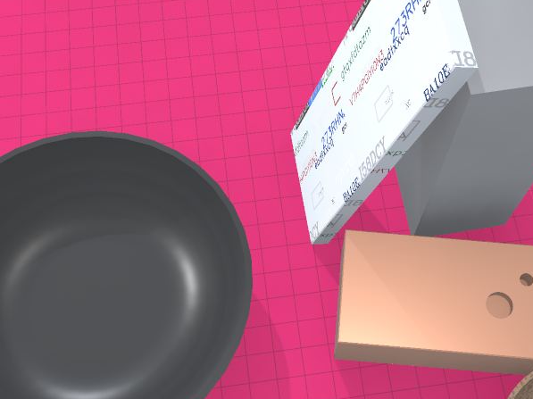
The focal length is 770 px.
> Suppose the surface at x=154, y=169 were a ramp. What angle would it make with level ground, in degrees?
56 deg
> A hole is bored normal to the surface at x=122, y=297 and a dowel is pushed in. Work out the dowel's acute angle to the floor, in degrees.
90 deg
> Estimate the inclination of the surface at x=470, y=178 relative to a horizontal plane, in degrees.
90 deg
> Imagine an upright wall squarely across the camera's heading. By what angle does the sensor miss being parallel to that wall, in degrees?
67 deg
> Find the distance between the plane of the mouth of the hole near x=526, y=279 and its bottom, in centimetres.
1 centimeter
